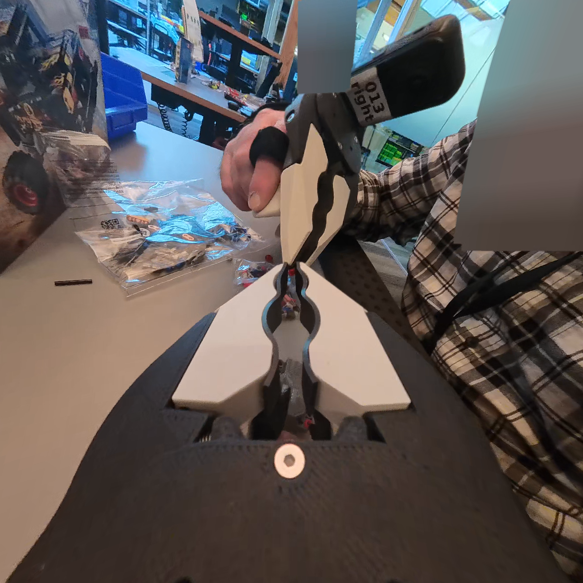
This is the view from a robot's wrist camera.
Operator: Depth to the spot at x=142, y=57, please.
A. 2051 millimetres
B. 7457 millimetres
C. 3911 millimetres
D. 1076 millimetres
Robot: A
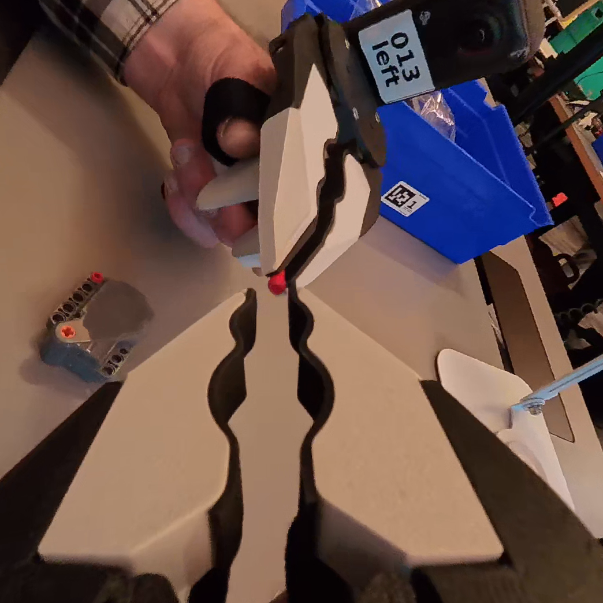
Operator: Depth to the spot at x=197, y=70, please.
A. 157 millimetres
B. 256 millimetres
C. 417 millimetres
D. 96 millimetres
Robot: B
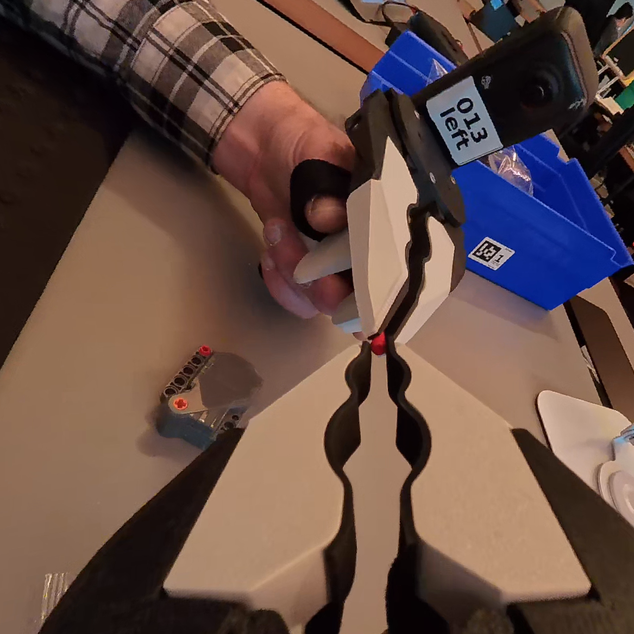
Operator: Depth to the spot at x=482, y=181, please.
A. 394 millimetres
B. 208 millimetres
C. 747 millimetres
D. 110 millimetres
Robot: A
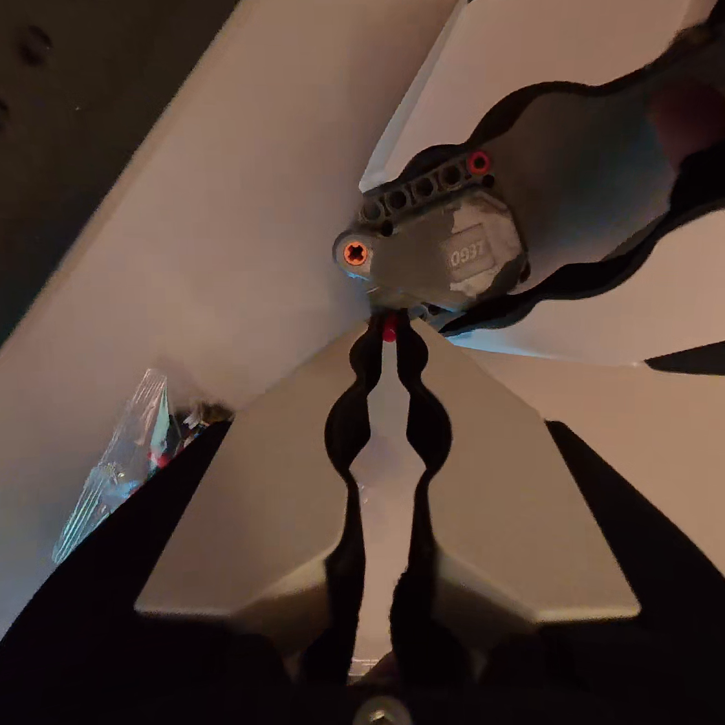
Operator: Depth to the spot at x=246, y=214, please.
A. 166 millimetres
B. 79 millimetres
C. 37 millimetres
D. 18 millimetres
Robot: A
